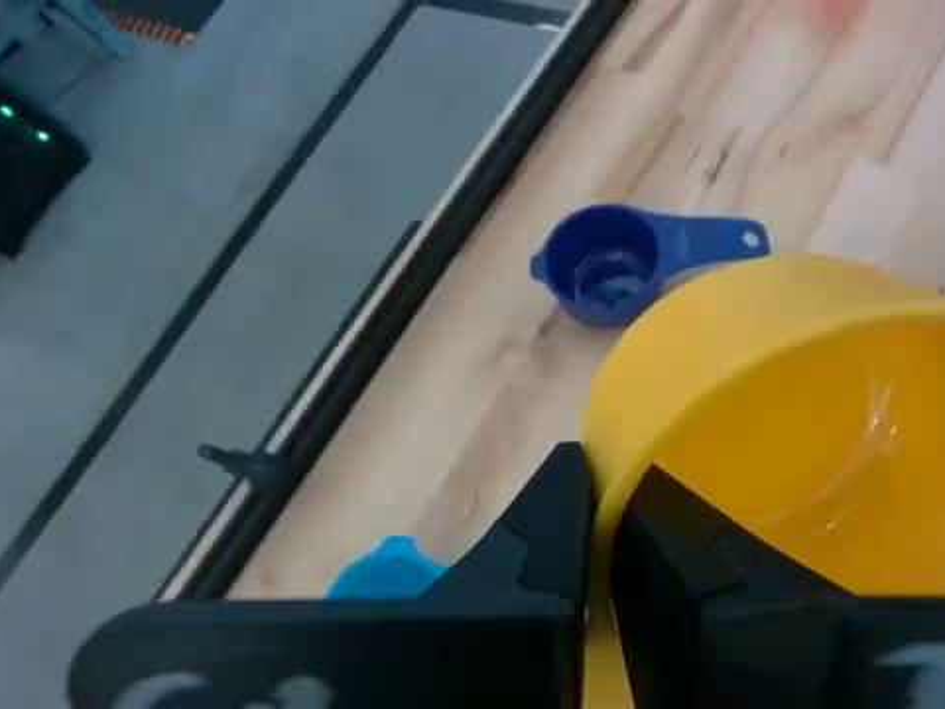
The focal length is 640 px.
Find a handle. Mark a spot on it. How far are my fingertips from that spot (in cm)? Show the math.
Where the fingertips would meet: pixel (592, 471), depth ≈ 11.0 cm
Handle: pixel (699, 239), depth ≈ 39.6 cm
Forward = object depth − fingertip depth = 39.6 − 11.0 = 28.6 cm
Right of the fingertips ≈ 9.3 cm
Down from the fingertips ≈ -9.4 cm
Straight-line distance = √(forward² + right² + down²) = √(28.6² + 9.3² + (-9.4)²) = 31.5 cm
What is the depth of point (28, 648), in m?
1.508
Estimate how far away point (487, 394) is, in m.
0.449
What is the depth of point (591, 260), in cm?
43.0
